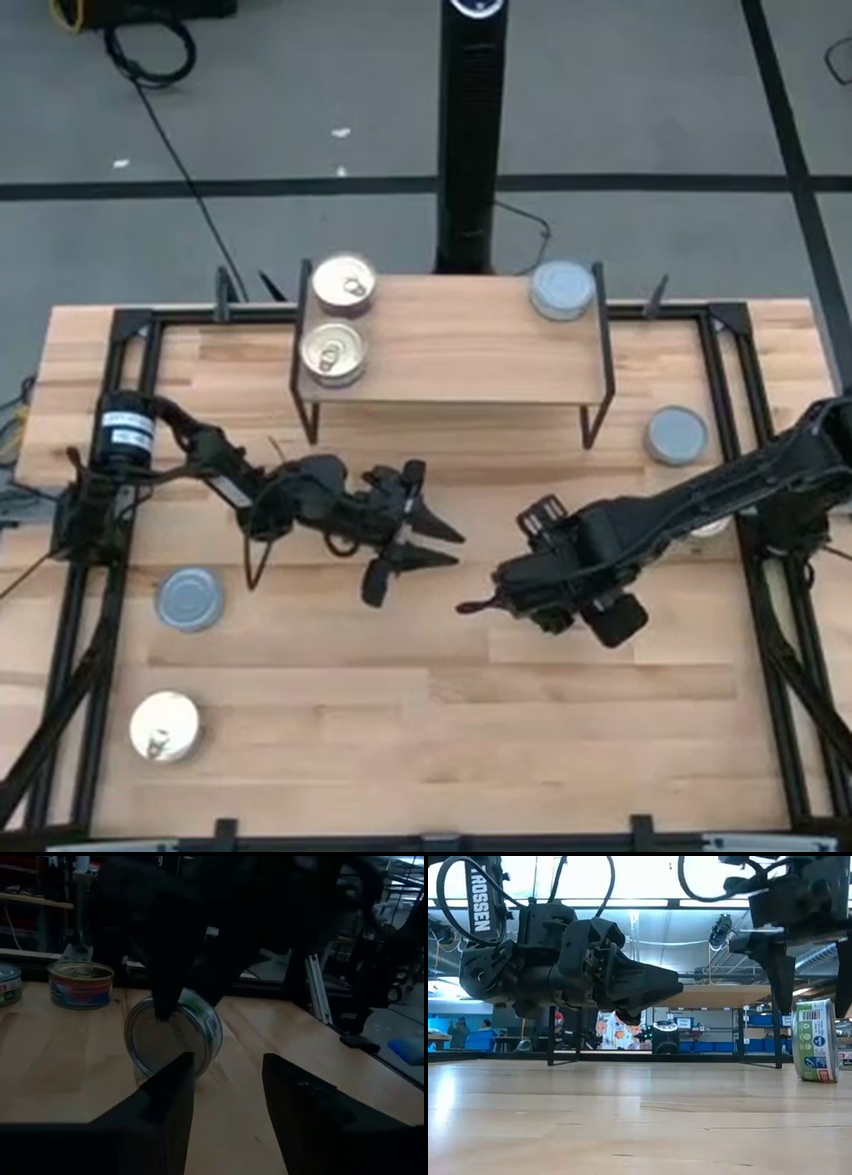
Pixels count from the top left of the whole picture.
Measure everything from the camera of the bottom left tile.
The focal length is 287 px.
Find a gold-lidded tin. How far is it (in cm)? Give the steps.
Pixel: (80, 985)
Endpoints: (50, 985), (112, 985)
Size in the image = 112 − 50 = 62 px
Actual size ≈ 7.8 cm
Depth = focal length × actual size ÷ size in the image = 287 × 7.8 ÷ 62 = 36.1 cm
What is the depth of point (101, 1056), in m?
0.288
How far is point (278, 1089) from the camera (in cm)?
8.9
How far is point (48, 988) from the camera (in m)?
0.427
